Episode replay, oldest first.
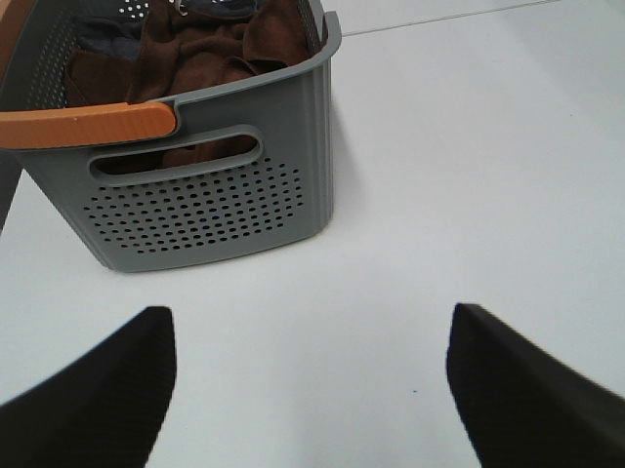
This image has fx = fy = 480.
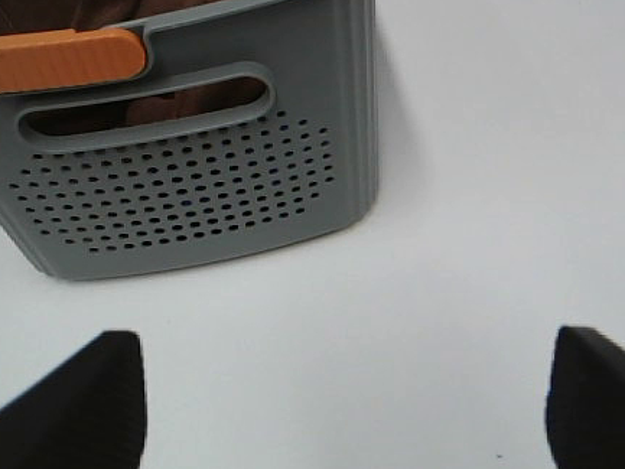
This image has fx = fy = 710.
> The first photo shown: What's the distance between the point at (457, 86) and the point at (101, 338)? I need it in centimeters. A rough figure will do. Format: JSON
{"result_cm": 49}
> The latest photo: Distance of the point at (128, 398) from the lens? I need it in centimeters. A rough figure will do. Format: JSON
{"result_cm": 11}
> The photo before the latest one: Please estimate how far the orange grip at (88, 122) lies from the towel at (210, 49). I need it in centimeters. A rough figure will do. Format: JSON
{"result_cm": 24}
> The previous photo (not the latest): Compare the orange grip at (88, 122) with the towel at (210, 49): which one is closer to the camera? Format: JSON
{"result": "orange grip"}
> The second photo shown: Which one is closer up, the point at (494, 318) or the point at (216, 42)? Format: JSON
{"result": "point at (216, 42)"}
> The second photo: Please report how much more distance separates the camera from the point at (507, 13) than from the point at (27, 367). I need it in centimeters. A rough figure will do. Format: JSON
{"result_cm": 16}
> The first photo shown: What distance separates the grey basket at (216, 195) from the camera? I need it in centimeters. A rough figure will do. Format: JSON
{"result_cm": 38}
